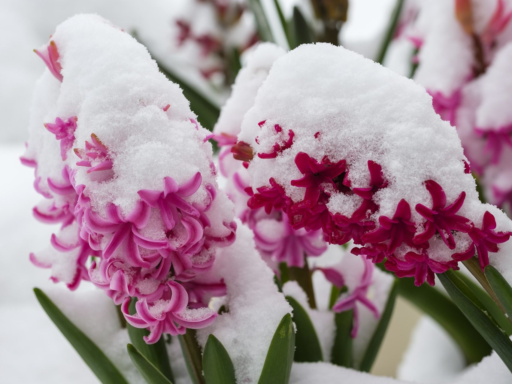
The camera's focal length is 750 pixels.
Q1. wondering how long the magenta hyacinth flower located at (167, 314) is
A1. 3.2 cm

Q2. Tell me how far it is between the hyacinth petal located at (196, 321) and the long green leaf located at (379, 331).
A2. 12.9 cm

Q3. what is distance of the hyacinth petal located at (196, 321) to the camera
A3. 26.9 cm

